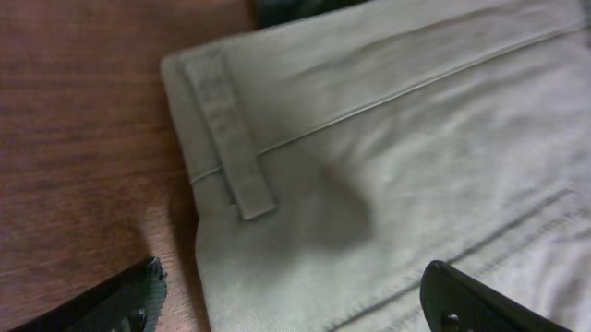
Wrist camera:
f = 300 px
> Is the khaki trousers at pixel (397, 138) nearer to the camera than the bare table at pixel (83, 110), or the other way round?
The bare table is nearer.
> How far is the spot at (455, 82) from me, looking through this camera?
Depth: 16cm.
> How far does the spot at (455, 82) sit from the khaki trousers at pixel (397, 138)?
About 5cm.
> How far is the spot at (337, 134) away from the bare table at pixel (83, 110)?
9cm or so.
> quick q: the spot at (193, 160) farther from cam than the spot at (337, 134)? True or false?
False
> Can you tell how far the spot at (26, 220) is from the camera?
Looks like 9cm.
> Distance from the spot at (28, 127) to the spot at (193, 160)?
Estimated: 5cm.
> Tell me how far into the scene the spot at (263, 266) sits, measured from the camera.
Its depth is about 12cm.
